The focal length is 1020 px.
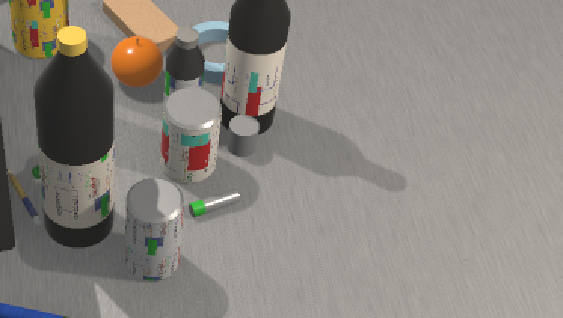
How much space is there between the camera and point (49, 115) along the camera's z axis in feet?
3.511

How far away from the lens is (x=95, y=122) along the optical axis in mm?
1085

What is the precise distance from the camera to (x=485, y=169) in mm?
1411

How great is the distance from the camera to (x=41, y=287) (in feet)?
3.911

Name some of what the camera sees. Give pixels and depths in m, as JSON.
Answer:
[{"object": "jar", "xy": [38, 2], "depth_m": 1.366}, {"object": "bottle", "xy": [257, 39], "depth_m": 1.269}]

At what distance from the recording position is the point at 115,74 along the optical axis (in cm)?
140.8

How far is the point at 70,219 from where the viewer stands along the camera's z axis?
3.918 feet
